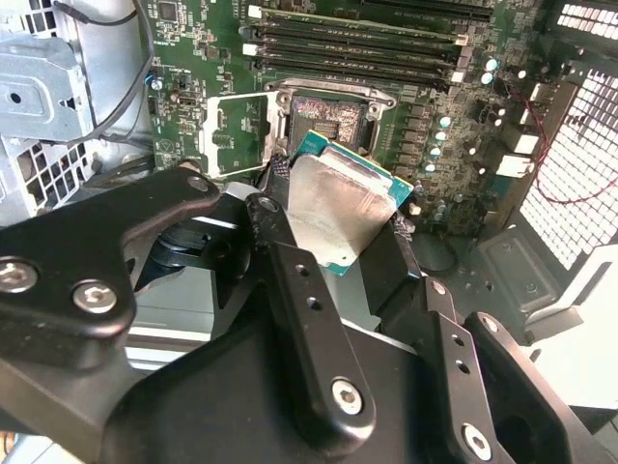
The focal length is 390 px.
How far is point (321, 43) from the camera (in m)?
0.273
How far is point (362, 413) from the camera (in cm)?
6.0
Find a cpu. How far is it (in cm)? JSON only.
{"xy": [339, 208], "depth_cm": 14.3}
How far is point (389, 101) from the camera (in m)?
0.298
